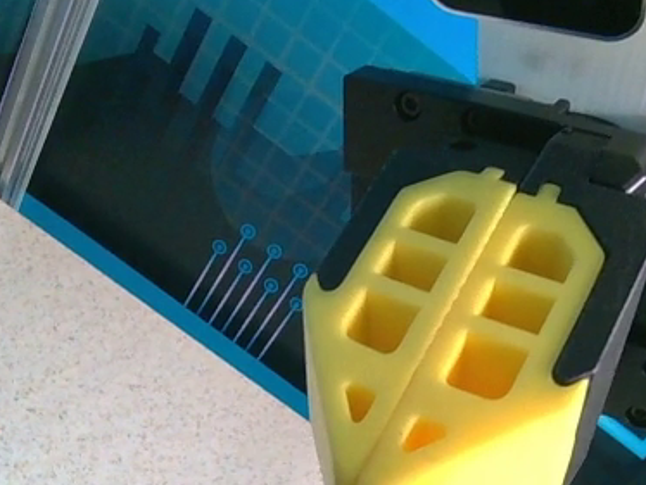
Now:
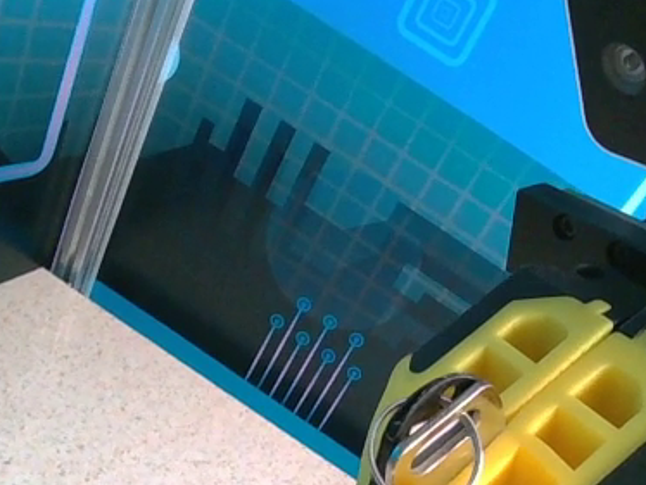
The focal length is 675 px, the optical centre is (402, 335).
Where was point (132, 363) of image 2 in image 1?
[64, 282]
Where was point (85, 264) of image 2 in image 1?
[14, 175]
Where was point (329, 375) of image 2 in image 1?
[270, 305]
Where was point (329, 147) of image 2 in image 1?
[281, 68]
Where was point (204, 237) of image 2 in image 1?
[145, 154]
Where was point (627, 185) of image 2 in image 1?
hidden
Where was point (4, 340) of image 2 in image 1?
out of view
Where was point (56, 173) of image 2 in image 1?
out of view
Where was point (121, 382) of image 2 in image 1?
[53, 301]
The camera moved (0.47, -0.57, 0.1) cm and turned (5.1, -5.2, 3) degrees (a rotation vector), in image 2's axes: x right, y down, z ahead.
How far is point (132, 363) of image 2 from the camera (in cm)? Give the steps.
Same point in image 1: (64, 282)
Lens distortion: small
With the camera's turn undone = (64, 282) rotated by (-5.1, 5.2, -3) degrees = (137, 359)
Disparity in x = 137 - 132 = 5 px, too small to triangulate
Estimated depth ≈ 75.0 cm
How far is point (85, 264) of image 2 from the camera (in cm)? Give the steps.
Same point in image 1: (14, 175)
Lens distortion: small
With the camera's turn undone = (14, 175) rotated by (-5.1, 5.2, -3) degrees = (91, 261)
Disparity in x = 91 - 85 = 6 px, too small to triangulate
Estimated depth ≈ 81.3 cm
